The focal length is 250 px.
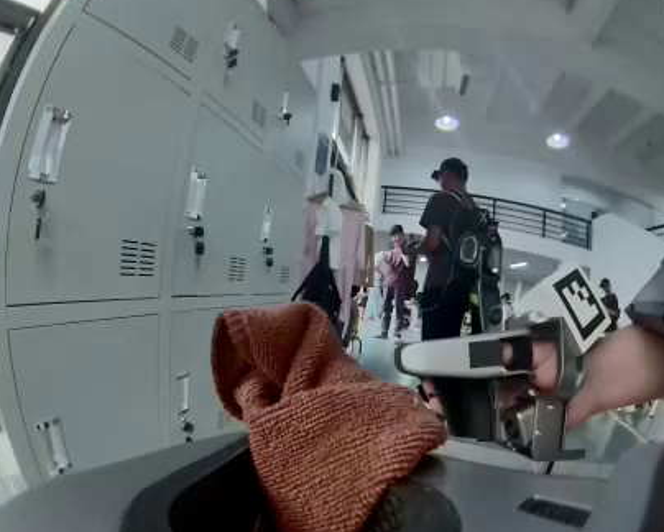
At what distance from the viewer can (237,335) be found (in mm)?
91

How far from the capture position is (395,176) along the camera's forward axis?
7.008 m

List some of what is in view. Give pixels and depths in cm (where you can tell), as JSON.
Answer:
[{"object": "person", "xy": [447, 252]}, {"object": "rust-red knitted cloth", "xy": [318, 449], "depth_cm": 6.6}]

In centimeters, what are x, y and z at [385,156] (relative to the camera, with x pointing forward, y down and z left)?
(706.6, -309.1, -155.0)

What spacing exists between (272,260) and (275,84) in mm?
573

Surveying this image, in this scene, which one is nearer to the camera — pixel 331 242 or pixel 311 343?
pixel 311 343

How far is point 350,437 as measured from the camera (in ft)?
0.219

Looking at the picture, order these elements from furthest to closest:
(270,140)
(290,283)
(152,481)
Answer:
(290,283) > (270,140) > (152,481)

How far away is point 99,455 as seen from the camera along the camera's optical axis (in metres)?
0.233

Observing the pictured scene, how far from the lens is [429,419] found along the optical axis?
74 millimetres

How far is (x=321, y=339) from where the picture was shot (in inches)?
3.91

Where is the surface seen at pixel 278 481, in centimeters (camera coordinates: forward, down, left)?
(6.5, 7.6, 1.6)

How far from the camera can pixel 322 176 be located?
73.28 inches

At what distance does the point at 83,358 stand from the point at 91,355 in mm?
15

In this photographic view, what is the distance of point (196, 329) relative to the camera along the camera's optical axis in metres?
0.489

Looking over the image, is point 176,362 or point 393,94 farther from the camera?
point 393,94

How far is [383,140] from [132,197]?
7327mm

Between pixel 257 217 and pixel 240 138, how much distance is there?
21.8 centimetres
